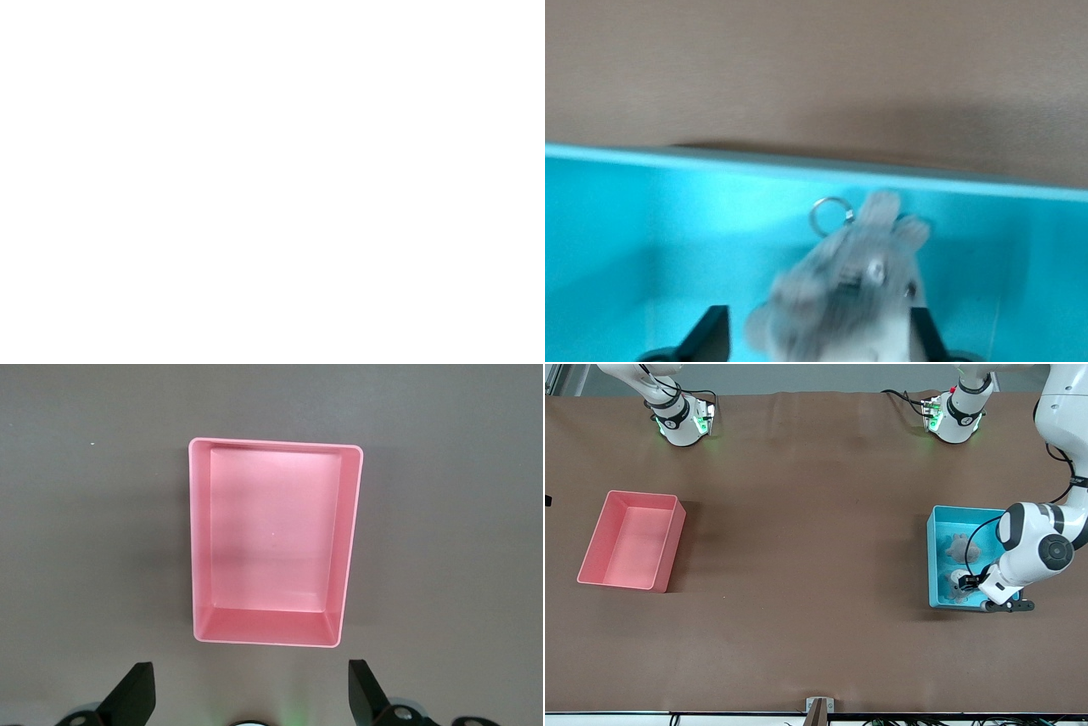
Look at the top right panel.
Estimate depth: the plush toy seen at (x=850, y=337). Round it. 0.16 meters
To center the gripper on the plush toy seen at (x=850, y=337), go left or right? Right
